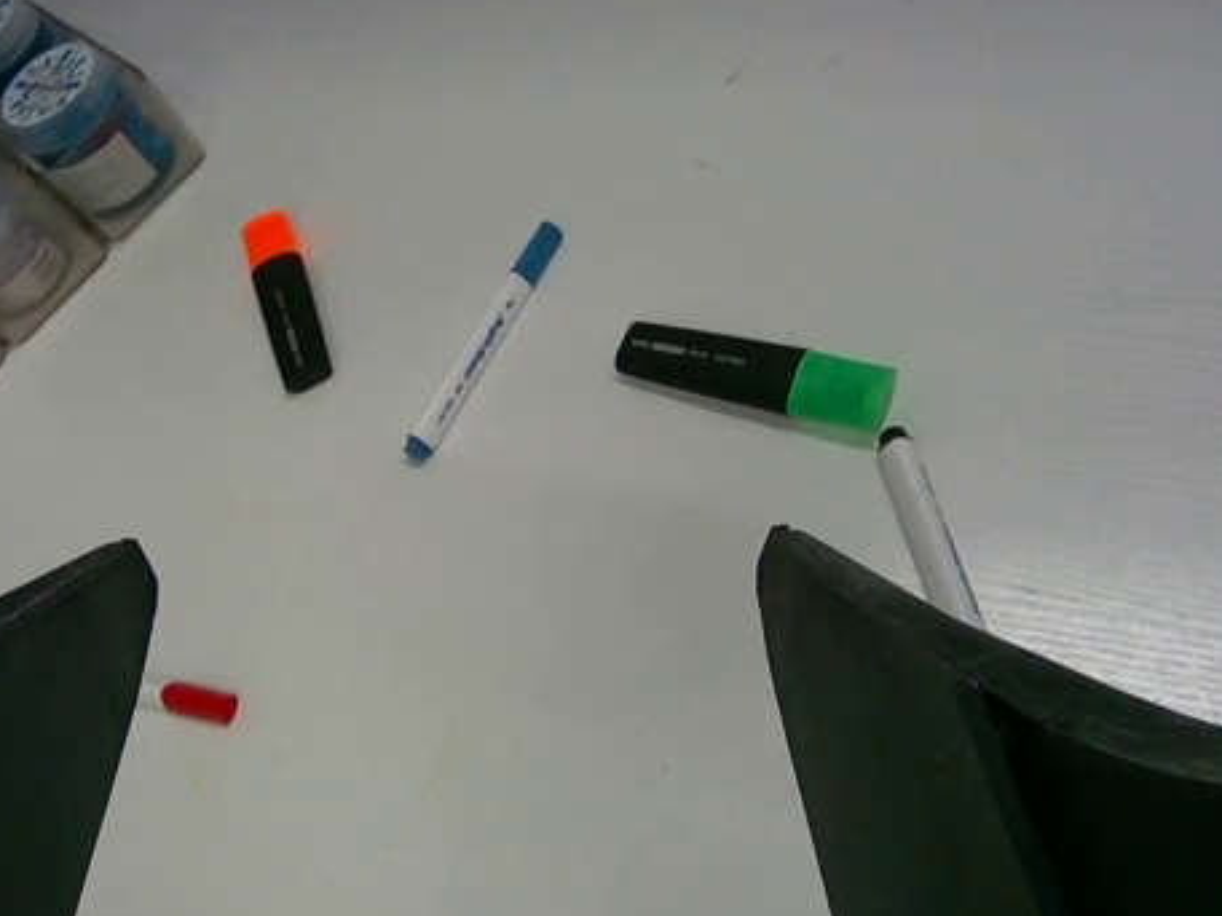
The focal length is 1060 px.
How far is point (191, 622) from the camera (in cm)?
44.4
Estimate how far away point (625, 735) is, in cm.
35.7
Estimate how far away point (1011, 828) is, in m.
0.08
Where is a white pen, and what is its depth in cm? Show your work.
Location: (464, 376)
Endpoints: (411, 460), (557, 226)
Size in pixels = √((557 - 411)² + (460 - 226)²) = 276 px
Actual size ≈ 12.4 cm
Distance from the camera = focal length · actual size / size in pixels = 1060 · 12.4 / 276 = 47.6 cm
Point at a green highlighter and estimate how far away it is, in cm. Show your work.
Location: (791, 381)
Endpoints: (622, 344), (892, 404)
Size in pixels = √((892 - 622)² + (404 - 344)²) = 277 px
Actual size ≈ 10.3 cm
Distance from the camera = focal length · actual size / size in pixels = 1060 · 10.3 / 277 = 39.4 cm
